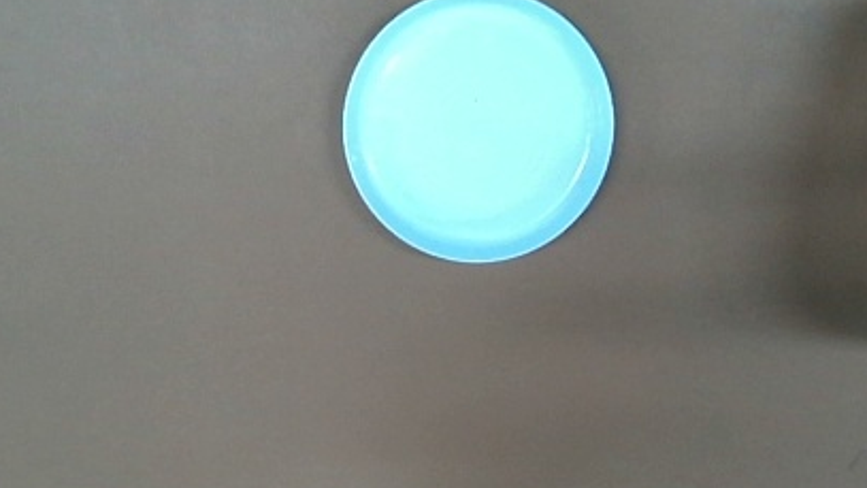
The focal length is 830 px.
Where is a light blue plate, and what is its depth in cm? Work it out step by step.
Pixel: (476, 114)
Edges: (344, 124), (612, 124)
Size in pixels = 612 - 344 = 268 px
Actual size ≈ 18.4 cm
Depth = focal length * actual size / size in pixels = 830 * 18.4 / 268 = 57.0 cm
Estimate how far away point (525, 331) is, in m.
0.61
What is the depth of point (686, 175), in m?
0.59
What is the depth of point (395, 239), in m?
0.60
